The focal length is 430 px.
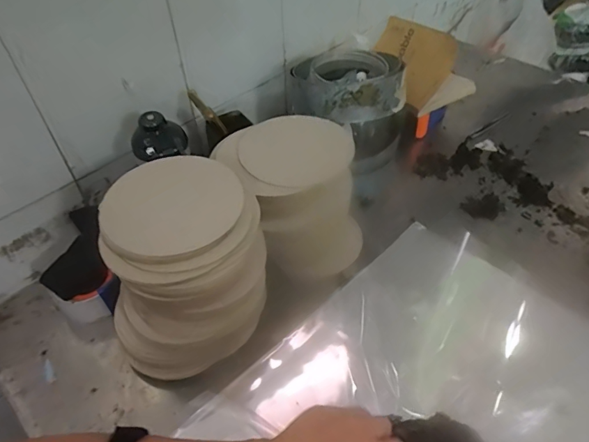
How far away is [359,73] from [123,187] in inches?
16.94

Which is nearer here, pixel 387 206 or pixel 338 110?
pixel 338 110

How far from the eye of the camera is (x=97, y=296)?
563 mm

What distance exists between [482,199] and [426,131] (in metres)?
0.19

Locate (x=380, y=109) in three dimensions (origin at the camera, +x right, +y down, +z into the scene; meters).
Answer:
(0.130, -0.167, 0.650)

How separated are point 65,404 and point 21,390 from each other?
2.90 inches

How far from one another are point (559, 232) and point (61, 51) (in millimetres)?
920

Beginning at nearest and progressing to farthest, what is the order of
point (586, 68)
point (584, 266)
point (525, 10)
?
1. point (584, 266)
2. point (525, 10)
3. point (586, 68)

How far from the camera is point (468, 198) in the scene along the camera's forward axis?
2.411ft

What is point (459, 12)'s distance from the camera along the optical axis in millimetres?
1129

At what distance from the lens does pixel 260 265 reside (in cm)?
47.0

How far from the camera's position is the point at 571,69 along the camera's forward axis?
1234 mm

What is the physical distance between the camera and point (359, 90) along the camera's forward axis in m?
0.62

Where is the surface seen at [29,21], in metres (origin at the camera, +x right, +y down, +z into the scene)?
(-0.443, -0.334, 0.724)

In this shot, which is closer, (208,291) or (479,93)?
(208,291)

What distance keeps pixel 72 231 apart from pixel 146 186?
8.26 inches

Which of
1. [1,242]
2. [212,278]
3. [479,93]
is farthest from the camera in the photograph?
[479,93]

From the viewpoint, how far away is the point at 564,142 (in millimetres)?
814

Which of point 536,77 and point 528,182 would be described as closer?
point 528,182

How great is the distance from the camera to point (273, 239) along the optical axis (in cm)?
55.5

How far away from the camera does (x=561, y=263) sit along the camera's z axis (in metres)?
0.63

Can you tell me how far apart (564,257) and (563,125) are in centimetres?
34.3

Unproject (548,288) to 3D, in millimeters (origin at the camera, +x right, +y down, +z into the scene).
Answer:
(346, 92, 592)
